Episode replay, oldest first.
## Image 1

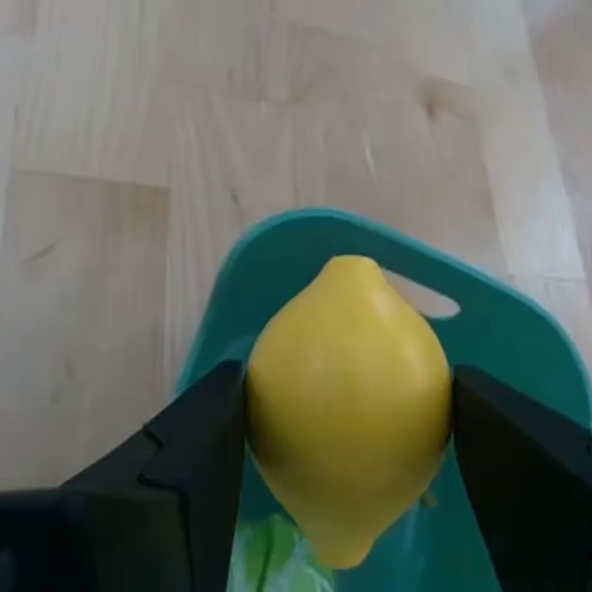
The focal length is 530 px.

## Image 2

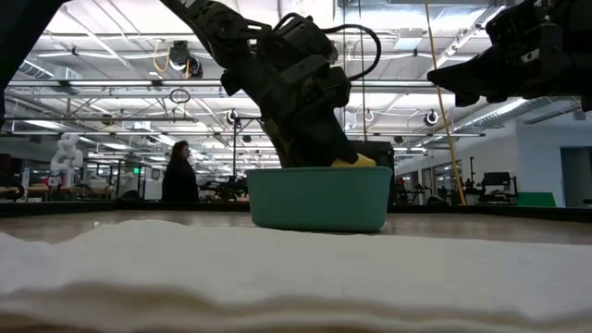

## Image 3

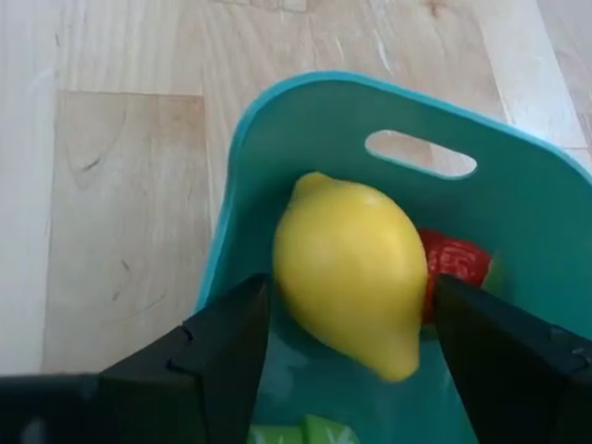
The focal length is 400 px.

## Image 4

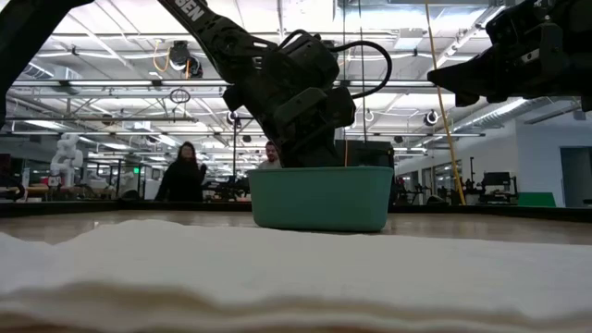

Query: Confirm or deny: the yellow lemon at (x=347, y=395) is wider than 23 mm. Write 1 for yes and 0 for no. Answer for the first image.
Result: 1
